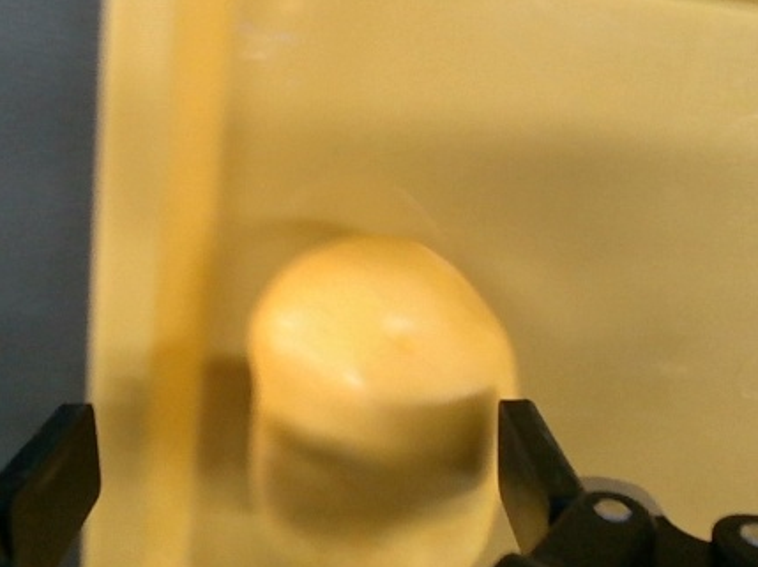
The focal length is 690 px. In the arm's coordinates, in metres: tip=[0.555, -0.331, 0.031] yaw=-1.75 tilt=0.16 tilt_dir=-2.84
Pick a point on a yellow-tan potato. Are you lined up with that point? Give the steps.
Yellow-tan potato: pixel (373, 419)
Where the gripper would land: (300, 446)
Error right in the picture: about 0.017 m
Error up in the picture: about 0.015 m
Picture right, in the arm's axes = (cos(yaw), sin(yaw)) = (cos(-1.75), sin(-1.75)) = (-0.178, -0.984)
Picture up, in the arm's axes = (-sin(yaw), cos(yaw)) = (0.984, -0.178)
Move = error right * picture right + error up * picture up = 0.017 * (-0.178, -0.984) + 0.015 * (0.984, -0.178) = (0.012, -0.019) m
New position = tip + move = (0.555, -0.331) + (0.012, -0.019) = (0.567, -0.350) m
Length of the move = sqrt(0.012^2 + (-0.019)^2) = 0.022 m
Lined up (within 0.02 m)? 0.022 >= 0.02, so no
